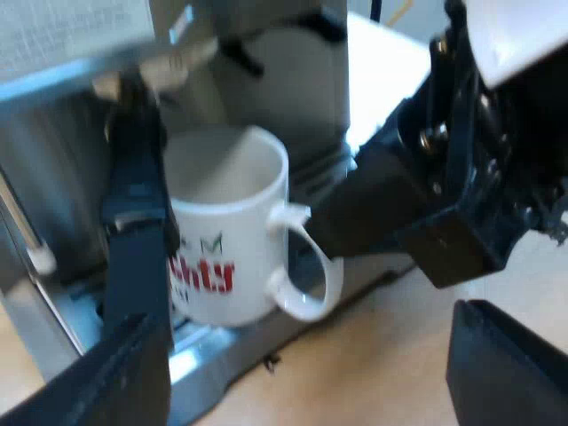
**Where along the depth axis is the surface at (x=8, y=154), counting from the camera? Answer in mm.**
Approx. 299 millimeters.

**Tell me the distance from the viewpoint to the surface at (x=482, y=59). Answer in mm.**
Approx. 154 millimeters.

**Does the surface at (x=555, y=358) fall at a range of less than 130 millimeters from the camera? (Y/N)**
Y.

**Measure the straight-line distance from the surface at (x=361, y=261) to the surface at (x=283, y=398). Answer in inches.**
Approx. 4.2 inches.

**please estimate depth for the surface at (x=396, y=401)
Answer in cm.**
Approx. 35.7 centimeters.

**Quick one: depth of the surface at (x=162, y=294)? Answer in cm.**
Approx. 17.2 centimeters.

